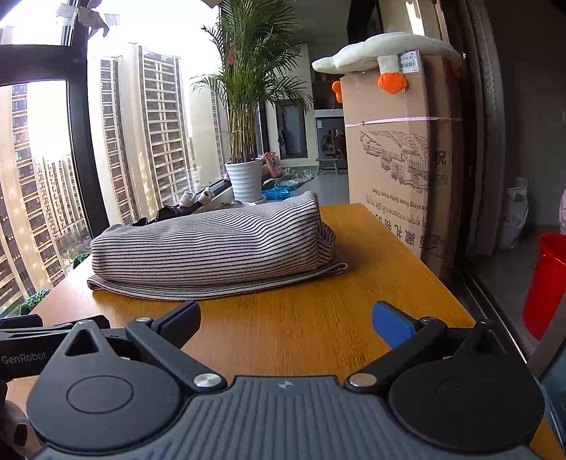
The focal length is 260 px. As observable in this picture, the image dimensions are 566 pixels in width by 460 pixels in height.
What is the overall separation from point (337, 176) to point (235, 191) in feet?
5.507

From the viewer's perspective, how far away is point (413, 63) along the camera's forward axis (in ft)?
1.771

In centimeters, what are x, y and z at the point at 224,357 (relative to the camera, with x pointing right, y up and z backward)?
(-4.8, -9.2, -18.9)

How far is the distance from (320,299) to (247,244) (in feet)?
0.299

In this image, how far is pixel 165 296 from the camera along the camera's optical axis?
0.264 meters

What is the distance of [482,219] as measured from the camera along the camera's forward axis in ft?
3.481

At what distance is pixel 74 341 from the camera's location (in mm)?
60

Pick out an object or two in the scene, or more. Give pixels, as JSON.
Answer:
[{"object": "red bucket", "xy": [546, 283]}]

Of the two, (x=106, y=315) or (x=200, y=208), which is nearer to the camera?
(x=106, y=315)

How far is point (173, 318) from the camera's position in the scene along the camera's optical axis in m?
0.099

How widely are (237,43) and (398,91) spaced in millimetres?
1881

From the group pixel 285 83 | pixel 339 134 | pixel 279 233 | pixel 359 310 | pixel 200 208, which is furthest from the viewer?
pixel 339 134

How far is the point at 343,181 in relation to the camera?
310.7cm

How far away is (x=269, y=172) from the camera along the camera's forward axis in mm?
3420

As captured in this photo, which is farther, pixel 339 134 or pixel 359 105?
pixel 339 134

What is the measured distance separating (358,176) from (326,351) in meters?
0.943

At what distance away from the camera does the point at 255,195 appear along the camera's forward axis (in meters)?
2.234

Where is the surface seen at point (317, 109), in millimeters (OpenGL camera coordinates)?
(492, 1990, -3667)
